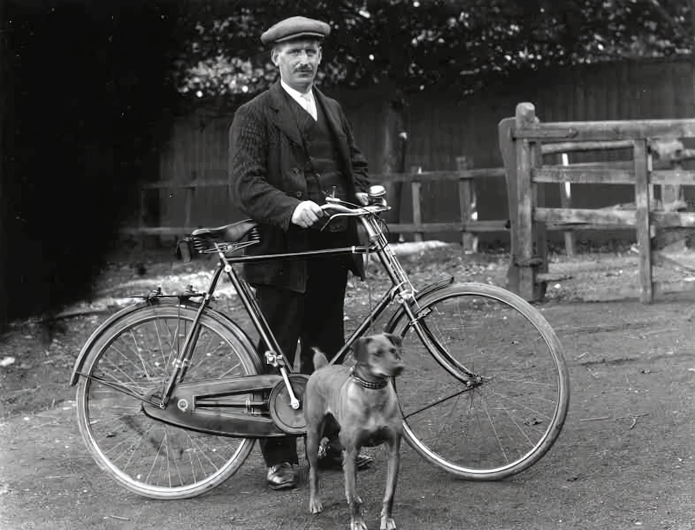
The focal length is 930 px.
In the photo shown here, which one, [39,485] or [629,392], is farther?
[629,392]

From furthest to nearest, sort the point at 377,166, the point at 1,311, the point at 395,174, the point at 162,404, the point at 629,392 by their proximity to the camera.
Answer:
1. the point at 377,166
2. the point at 395,174
3. the point at 1,311
4. the point at 629,392
5. the point at 162,404

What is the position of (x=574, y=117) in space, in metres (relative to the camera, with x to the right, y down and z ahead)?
(3.63, -2.35, 14.82)

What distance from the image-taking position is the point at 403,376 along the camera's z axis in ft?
14.3

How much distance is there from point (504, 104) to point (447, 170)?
142cm

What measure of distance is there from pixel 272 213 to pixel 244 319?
445 centimetres

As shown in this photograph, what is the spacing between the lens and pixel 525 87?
15086mm

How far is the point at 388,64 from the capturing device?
1408 cm

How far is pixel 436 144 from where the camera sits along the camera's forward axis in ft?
51.0

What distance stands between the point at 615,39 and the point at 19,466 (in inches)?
464

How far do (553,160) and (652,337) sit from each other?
7.93 metres

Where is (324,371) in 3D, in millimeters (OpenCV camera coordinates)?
(-97, 447, 3871)

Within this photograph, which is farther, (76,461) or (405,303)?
(76,461)

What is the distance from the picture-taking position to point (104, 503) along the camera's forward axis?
414 cm

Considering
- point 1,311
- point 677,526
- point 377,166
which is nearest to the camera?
point 677,526

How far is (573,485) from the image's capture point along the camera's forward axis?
13.1 ft

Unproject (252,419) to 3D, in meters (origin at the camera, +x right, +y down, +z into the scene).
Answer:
(-0.42, 0.68, 4.10)

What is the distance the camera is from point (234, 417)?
410 centimetres

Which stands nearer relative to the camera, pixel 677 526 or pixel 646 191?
pixel 677 526

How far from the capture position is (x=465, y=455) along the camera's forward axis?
443cm

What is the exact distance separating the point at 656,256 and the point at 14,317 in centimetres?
545

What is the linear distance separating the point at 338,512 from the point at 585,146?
7240mm

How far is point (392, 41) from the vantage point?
1355cm
